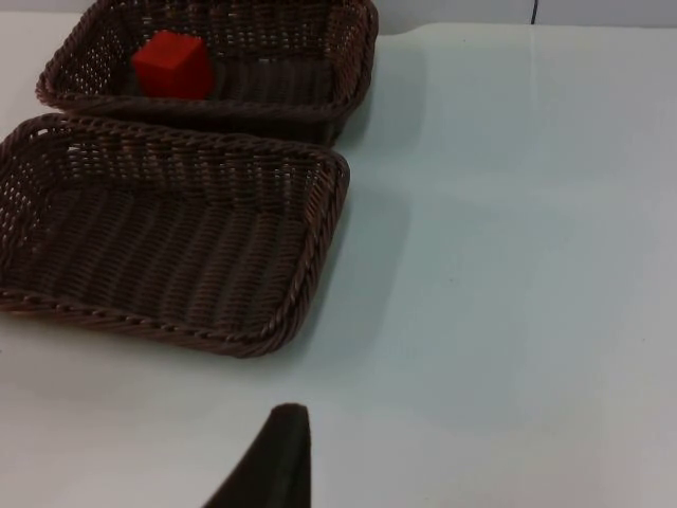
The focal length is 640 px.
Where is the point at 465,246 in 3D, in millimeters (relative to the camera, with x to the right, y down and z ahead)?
(102, -21, 512)

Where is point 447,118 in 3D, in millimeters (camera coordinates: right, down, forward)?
(106, -148, 618)

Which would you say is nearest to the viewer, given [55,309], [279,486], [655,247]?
[279,486]

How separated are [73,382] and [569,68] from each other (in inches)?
21.42

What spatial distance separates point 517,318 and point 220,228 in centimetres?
24.2

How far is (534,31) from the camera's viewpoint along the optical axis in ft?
2.31

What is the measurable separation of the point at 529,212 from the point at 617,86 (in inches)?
7.94

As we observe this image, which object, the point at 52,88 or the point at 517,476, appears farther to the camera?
the point at 52,88

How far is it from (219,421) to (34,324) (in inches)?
6.82

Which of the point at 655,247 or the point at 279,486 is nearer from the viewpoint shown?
the point at 279,486

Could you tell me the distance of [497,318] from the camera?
465 millimetres

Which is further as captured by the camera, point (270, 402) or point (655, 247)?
point (655, 247)

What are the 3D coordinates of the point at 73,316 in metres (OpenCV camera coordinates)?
(-0.171, 0.029, 0.420)

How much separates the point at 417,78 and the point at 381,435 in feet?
1.30

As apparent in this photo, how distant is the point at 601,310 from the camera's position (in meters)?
0.46

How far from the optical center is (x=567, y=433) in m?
0.41

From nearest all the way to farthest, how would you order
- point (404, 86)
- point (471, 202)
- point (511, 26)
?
1. point (471, 202)
2. point (404, 86)
3. point (511, 26)

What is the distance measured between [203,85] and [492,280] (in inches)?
13.23

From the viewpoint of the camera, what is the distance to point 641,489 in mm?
381

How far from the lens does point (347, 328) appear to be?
0.47 metres

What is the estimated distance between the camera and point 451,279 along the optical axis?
49.1 centimetres

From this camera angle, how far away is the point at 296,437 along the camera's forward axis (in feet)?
0.33

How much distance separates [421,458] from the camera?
40.1 centimetres
